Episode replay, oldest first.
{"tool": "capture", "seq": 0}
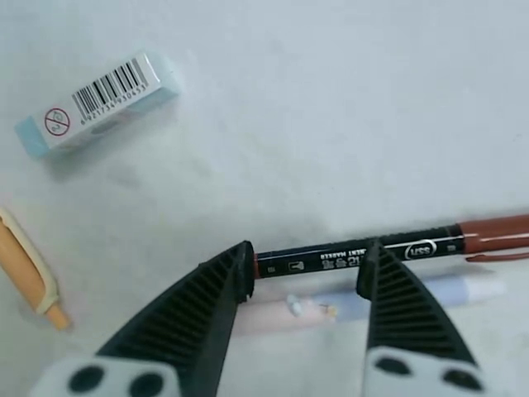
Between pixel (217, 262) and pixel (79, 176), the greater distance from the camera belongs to pixel (79, 176).
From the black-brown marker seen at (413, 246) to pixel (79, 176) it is 0.136 metres.
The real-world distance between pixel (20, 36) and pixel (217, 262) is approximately 0.126 metres.
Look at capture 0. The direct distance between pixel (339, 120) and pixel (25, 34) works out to 0.132 metres.
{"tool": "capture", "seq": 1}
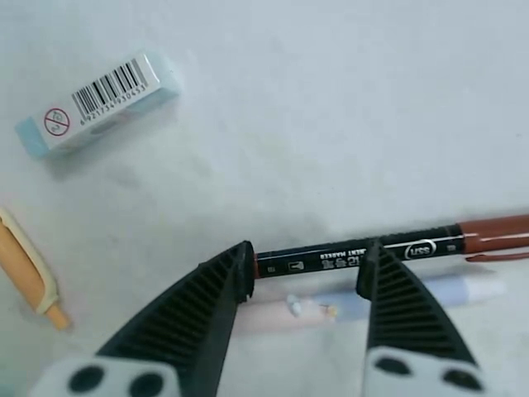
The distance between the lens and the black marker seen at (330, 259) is 0.141 metres.
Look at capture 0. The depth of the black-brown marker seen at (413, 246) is 0.136 metres.
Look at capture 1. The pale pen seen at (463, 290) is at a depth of 0.138 metres.
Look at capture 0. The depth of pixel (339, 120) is 0.141 metres.
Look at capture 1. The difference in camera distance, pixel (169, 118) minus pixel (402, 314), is 0.055 metres.
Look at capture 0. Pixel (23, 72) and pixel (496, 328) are 0.216 metres apart.
